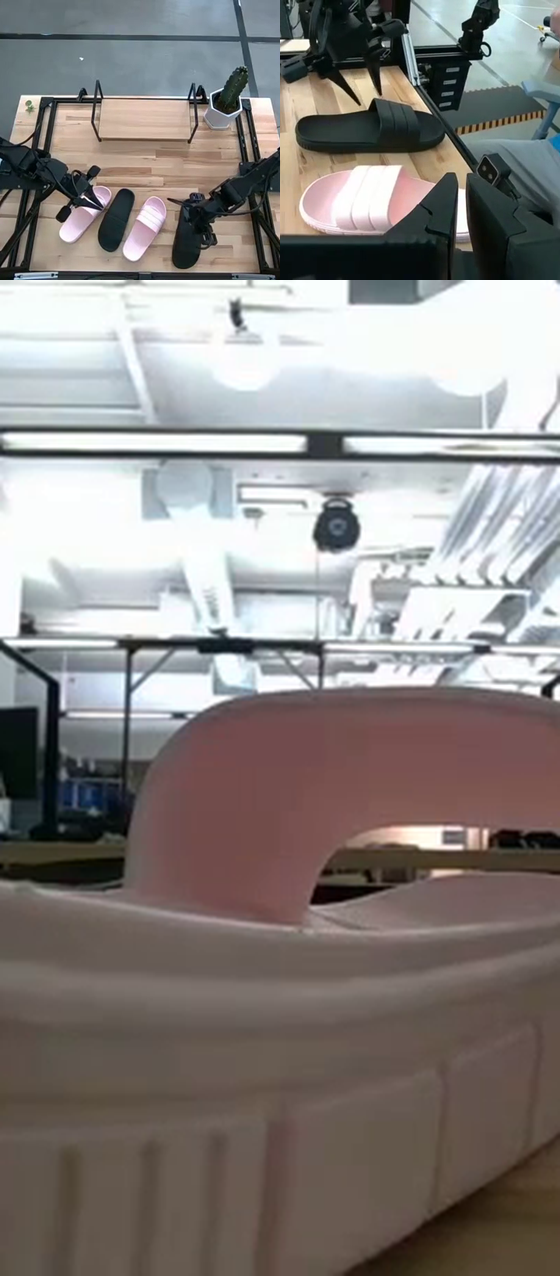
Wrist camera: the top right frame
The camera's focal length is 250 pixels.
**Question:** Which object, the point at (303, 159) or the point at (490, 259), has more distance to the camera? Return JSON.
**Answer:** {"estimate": "point at (303, 159)"}

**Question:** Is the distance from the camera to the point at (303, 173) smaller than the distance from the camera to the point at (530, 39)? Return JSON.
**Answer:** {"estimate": true}

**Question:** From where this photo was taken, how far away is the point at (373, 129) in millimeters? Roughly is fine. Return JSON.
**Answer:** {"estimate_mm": 459}

